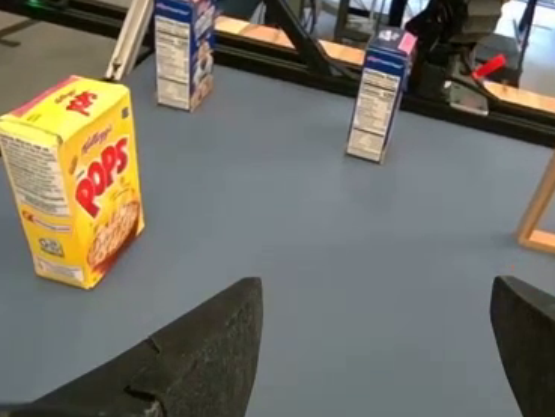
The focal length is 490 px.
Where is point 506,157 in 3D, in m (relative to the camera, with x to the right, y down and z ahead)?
(0.272, -0.061, 0.552)

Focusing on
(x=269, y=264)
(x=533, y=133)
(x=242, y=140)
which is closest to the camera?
(x=269, y=264)

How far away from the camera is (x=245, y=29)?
2.452ft

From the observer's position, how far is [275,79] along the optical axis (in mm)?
648

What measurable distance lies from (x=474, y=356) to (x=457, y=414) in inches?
2.00

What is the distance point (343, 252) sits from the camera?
402 millimetres

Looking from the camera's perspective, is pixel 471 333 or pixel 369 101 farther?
pixel 369 101

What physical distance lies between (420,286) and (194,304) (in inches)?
6.78

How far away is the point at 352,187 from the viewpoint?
18.74 inches

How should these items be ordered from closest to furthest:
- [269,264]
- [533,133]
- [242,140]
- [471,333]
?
[471,333], [269,264], [242,140], [533,133]

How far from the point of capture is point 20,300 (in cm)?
34.0

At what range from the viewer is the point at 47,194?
30.0 cm

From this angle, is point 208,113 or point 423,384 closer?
point 423,384

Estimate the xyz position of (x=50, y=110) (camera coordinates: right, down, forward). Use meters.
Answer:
(-0.126, -0.055, 0.292)

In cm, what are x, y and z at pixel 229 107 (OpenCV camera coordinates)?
(-5.3, -11.6, 57.7)

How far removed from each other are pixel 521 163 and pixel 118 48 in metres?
0.493

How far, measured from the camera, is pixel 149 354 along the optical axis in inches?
2.89

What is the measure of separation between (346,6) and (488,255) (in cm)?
232.6

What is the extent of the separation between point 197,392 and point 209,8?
0.513 meters

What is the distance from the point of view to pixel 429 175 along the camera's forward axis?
19.95 inches

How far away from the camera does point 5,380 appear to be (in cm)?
29.6

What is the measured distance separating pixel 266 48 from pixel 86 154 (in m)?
0.424

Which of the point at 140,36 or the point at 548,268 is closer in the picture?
the point at 548,268
